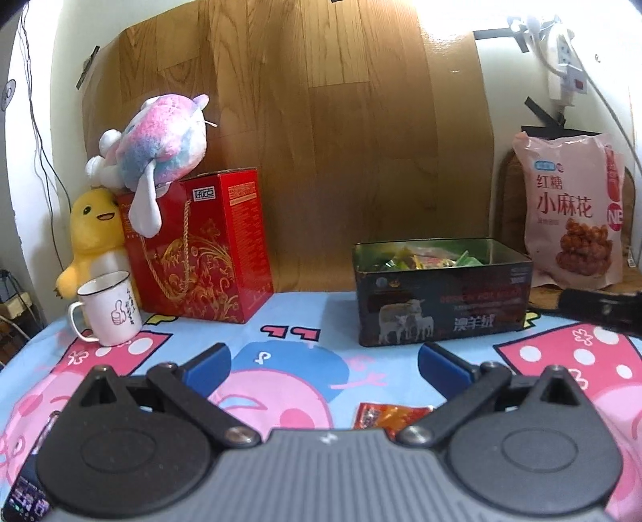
Input: Not the pixel distance, the real one: how far is the wood panel at (301, 141) from the small red-orange snack packet at (387, 416) in cm?
Output: about 37.0cm
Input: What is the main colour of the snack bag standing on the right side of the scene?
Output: The snack bag is pink.
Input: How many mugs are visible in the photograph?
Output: One
Input: Of the yellow duck at (92, 233) and the spot at pixel (374, 406), which sits deeper in the scene?
Output: the yellow duck at (92, 233)
Input: What's the depth of the small red-orange snack packet at (387, 416) in this frame in cm?
Output: about 20.9cm
Input: Let me check the distance from the plush toy at (157, 137) to the yellow duck at (92, 233). In cm, please.
Output: about 18.2cm
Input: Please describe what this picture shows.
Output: A dark gripper is positioned before a surface covered with a cartoon-patterned cloth, on which plush toys, a red box, a mug, an open container and a bag of snacks are arranged in front of a wooden panel.
